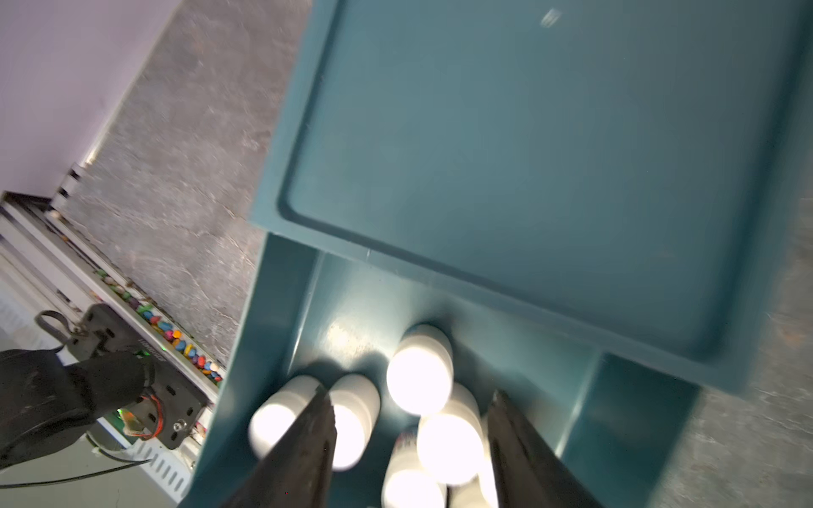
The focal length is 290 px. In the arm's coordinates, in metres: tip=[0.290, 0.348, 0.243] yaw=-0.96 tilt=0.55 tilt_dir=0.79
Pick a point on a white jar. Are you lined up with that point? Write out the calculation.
White jar: pixel (419, 369)
Going straight down, the gripper lands at: (418, 364)
Error right in the image ≈ 0.000 m
Error up in the image ≈ -0.001 m
Image right, in the arm's axes = (cos(yaw), sin(yaw)) = (cos(-0.96), sin(-0.96)) = (0.574, -0.819)
Image up, in the arm's axes = (-sin(yaw), cos(yaw)) = (0.819, 0.574)
Move = error right × image right + error up × image up = 0.000 × (0.574, -0.819) + (-0.001) × (0.819, 0.574) = (-0.001, -0.001) m
Target = tip + move = (0.290, 0.348) + (-0.001, -0.001) = (0.289, 0.347) m
Distance to move = √((-0.001)² + (-0.001)²) = 0.001 m
Lined up (within 0.02 m)? 0.001 < 0.02, so yes
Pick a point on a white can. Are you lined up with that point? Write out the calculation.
White can: pixel (354, 394)
Going straight down, the gripper lands at: (418, 364)
Error right in the image ≈ -0.037 m
Error up in the image ≈ -0.020 m
Image right, in the arm's axes = (cos(yaw), sin(yaw)) = (cos(-0.96), sin(-0.96)) = (0.574, -0.819)
Image up, in the arm's axes = (-sin(yaw), cos(yaw)) = (0.819, 0.574)
Move = error right × image right + error up × image up = -0.037 × (0.574, -0.819) + (-0.020) × (0.819, 0.574) = (-0.038, 0.019) m
Target = tip + move = (0.290, 0.348) + (-0.038, 0.019) = (0.252, 0.367) m
Distance to move = √((-0.038)² + 0.019²) = 0.042 m
Lined up (within 0.02 m)? 0.042 ≥ 0.02, so no
